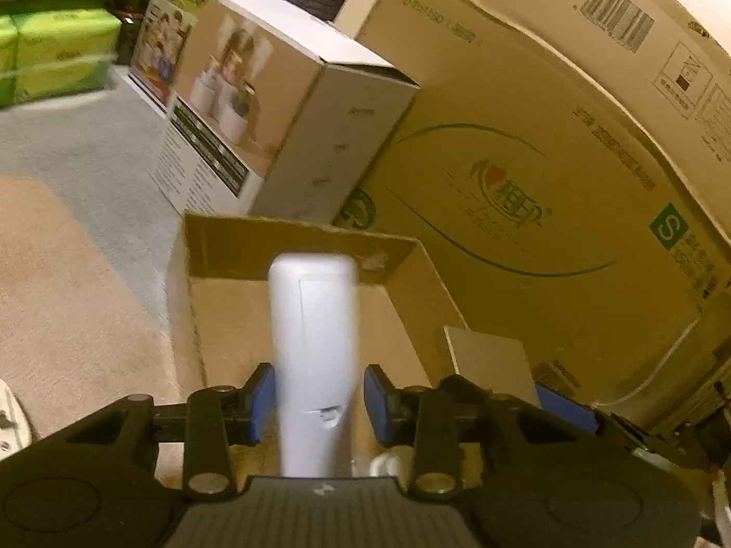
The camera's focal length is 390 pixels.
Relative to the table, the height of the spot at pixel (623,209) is 22 cm.
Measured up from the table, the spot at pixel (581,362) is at 10 cm.
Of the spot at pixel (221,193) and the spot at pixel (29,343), the spot at pixel (29,343) is lower.
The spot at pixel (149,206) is 0 cm above the table.
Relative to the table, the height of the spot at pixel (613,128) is 26 cm.
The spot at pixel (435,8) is 25 cm above the table.
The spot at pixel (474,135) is 17 cm above the table.
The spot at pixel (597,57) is 30 cm above the table.
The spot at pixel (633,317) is 17 cm above the table.
